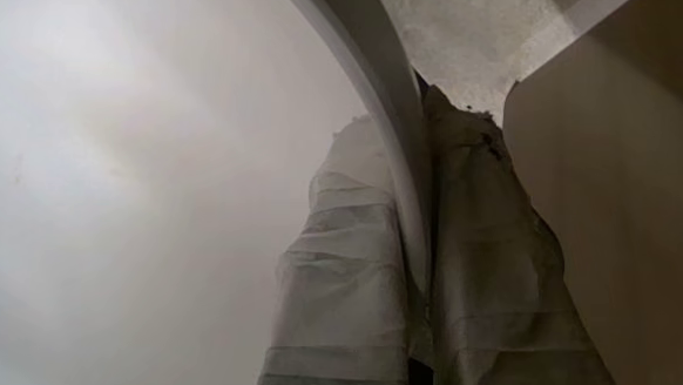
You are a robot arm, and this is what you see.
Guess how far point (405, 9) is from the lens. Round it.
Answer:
69 cm
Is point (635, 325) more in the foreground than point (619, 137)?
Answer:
yes
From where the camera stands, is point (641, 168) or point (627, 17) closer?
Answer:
point (641, 168)
